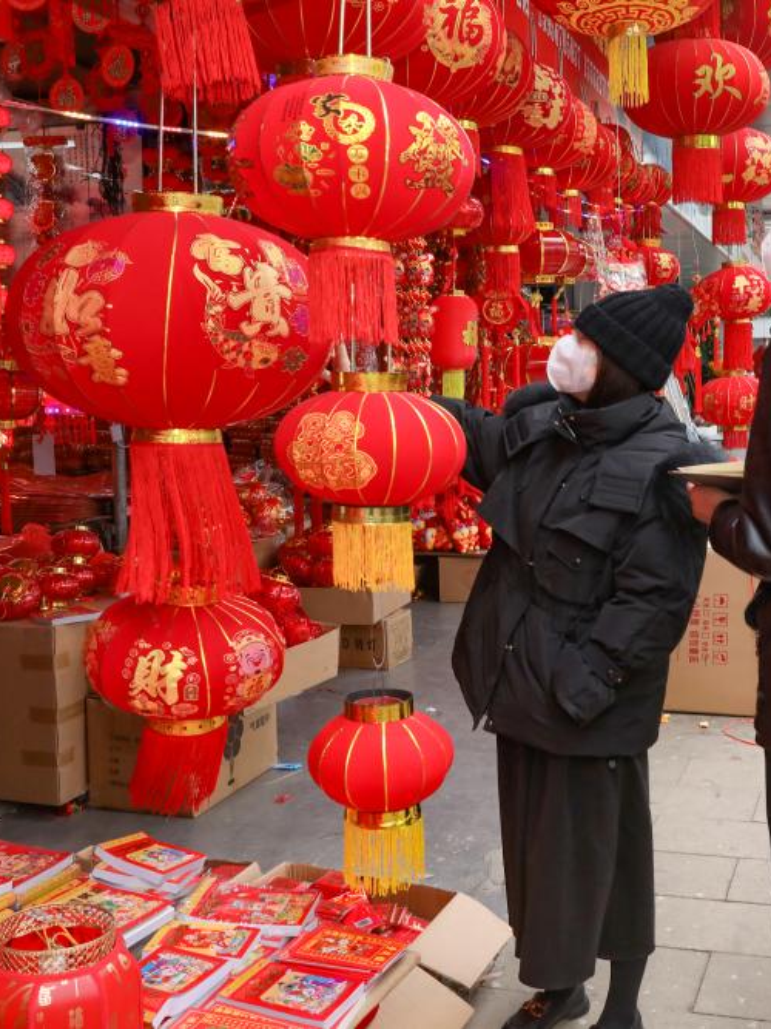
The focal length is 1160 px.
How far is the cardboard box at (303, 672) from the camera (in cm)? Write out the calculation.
Endpoints: (256, 705), (338, 630)
True size ≈ 42.3 cm
Apparent size = √((338 − 256)² + (705 − 630)²) = 111 px
Depth = focal length × true size / apparent size = 1160 × 42.3 / 111 = 442.1 cm
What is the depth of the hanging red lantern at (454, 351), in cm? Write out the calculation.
Endpoints: (458, 291), (450, 397)
True size ≈ 39.0 cm
Apparent size = √((458 − 450)² + (397 − 291)²) = 106 px
Depth = focal length × true size / apparent size = 1160 × 39.0 / 106 = 426.8 cm
